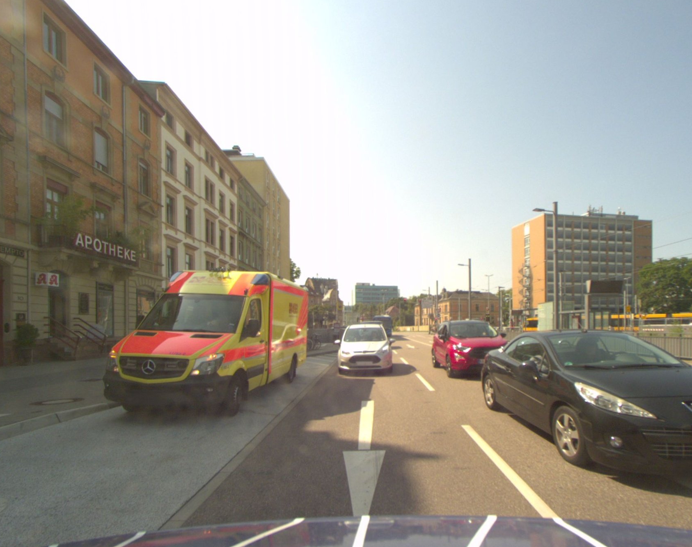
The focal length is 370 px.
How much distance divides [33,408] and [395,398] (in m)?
7.13

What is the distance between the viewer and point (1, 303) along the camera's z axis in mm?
14373

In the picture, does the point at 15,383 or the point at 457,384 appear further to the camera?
the point at 15,383

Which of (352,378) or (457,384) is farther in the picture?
(352,378)

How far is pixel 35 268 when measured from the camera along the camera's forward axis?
15737 mm

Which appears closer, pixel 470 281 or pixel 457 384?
pixel 457 384

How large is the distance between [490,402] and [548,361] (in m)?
1.44

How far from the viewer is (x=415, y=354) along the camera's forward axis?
19.7 metres

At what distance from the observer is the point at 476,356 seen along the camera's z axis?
924 centimetres

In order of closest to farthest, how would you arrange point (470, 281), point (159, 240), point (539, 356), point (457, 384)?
point (539, 356), point (457, 384), point (159, 240), point (470, 281)

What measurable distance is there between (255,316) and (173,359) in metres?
2.20

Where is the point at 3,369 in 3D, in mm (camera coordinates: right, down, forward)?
(-12479, 3583, 14054)

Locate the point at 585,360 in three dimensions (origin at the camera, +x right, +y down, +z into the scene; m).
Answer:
(3.33, 1.19, 4.87)

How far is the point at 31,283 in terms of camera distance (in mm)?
15474

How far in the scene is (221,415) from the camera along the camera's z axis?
232 inches

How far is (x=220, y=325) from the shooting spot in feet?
25.7

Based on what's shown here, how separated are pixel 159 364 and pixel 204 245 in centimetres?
2704

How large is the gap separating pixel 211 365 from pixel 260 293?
216 cm

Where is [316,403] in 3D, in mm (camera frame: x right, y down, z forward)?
(-604, 2820, 7817)

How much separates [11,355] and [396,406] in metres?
15.0

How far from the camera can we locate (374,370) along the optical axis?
37.0 feet

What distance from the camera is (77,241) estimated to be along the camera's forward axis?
16.5 meters

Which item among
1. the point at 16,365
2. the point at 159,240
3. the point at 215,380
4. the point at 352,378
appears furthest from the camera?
the point at 159,240
